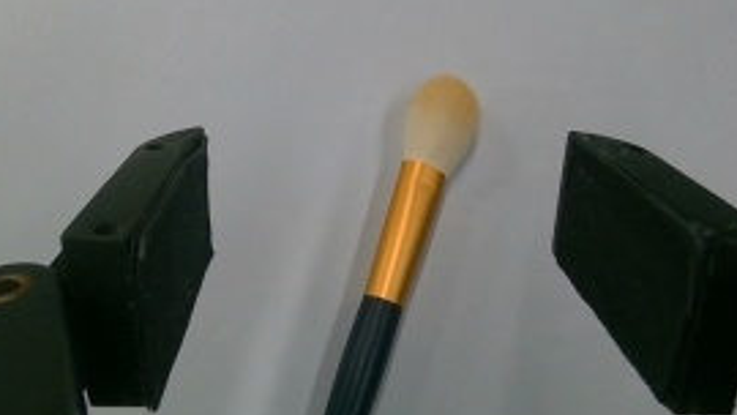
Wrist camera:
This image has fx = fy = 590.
[request] Please work out how wide the gold ferrule at x=416, y=203 is. (in cm) Use a full sentence.
[reply] The breadth of the gold ferrule at x=416, y=203 is about 1.4 cm.
[request] Work out how long the gold ferrule at x=416, y=203 is. (in cm) Use a full sentence.
[reply] The span of the gold ferrule at x=416, y=203 along its longest direction is 4.5 cm.
[request] What's the camera's distance to the brush handle at x=378, y=312, in cm? Use a full sentence.
[reply] The brush handle at x=378, y=312 lies at roughly 17.5 cm from the camera.
